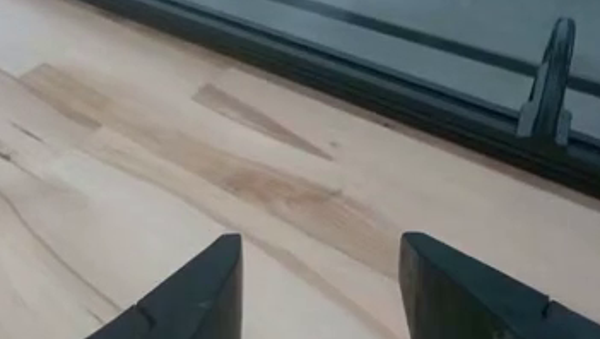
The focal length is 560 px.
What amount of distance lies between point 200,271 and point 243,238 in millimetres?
179

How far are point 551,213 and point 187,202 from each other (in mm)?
177

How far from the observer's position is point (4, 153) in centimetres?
31.1

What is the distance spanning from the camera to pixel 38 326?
23.2cm

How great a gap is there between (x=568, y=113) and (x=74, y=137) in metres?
0.269

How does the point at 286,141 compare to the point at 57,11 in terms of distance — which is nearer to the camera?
the point at 286,141

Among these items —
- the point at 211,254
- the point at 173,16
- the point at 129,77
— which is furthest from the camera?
the point at 173,16

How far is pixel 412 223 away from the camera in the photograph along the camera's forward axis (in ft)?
0.878

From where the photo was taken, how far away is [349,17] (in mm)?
2096

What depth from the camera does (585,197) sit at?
0.276m

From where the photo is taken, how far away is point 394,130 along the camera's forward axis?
315 mm

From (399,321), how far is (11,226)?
0.633 ft

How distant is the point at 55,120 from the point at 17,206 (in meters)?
0.070

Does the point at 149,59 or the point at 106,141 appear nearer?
the point at 106,141

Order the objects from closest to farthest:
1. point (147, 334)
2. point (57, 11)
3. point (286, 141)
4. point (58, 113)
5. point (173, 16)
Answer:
point (147, 334)
point (286, 141)
point (58, 113)
point (173, 16)
point (57, 11)

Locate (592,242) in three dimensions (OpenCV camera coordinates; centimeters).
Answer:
(13.1, 3.3, 25.7)

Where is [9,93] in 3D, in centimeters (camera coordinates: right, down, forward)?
(-19.2, -5.0, 35.3)

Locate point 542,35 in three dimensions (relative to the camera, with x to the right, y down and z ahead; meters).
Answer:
(0.841, -0.468, 1.962)

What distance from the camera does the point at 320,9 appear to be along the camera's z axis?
2.160 meters

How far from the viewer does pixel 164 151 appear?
0.309 meters

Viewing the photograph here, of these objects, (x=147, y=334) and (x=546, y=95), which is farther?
(x=546, y=95)

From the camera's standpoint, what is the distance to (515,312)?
7.3 cm

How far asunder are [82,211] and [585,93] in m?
1.754
